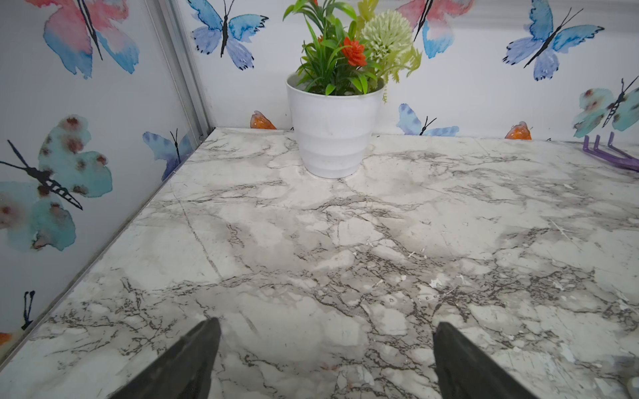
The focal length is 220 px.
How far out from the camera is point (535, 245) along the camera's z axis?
25.4cm

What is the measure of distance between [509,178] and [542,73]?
0.224m

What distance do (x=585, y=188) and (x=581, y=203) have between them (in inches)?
1.79

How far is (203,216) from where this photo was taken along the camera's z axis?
0.278 meters

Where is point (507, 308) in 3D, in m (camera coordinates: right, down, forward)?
(0.167, 0.089, 0.203)

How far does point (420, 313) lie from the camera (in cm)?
19.8

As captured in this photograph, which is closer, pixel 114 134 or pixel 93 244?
pixel 93 244

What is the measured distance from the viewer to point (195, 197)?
0.302 m

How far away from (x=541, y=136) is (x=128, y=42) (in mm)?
766

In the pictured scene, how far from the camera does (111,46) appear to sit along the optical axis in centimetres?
30.7

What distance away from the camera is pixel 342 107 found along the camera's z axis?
0.249 meters

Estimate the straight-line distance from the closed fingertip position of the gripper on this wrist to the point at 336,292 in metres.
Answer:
0.120

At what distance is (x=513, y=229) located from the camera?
0.272 m

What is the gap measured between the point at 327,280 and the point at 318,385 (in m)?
0.079

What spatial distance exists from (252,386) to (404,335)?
0.122 m

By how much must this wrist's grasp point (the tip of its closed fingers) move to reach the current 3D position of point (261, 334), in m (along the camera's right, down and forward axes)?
(-0.050, 0.050, 0.089)

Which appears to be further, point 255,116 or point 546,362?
point 255,116

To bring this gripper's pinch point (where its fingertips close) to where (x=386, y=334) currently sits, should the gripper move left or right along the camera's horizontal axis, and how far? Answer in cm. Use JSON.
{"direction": "right", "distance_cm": 5.3}

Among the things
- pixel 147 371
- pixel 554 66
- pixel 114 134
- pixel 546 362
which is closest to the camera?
pixel 147 371

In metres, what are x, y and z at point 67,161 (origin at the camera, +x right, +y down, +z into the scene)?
(-0.302, -0.047, 0.264)

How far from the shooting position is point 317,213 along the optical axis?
0.284 meters

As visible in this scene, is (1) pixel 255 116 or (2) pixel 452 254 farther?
(1) pixel 255 116

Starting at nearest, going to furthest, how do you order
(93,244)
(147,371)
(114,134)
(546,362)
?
(147,371)
(546,362)
(93,244)
(114,134)

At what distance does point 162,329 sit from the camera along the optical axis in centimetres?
18.5

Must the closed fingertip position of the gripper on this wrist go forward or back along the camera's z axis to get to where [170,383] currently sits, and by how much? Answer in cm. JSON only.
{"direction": "back", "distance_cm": 3.1}

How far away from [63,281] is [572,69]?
0.826 m

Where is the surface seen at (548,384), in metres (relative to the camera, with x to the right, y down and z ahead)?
(0.165, 0.124, 0.163)
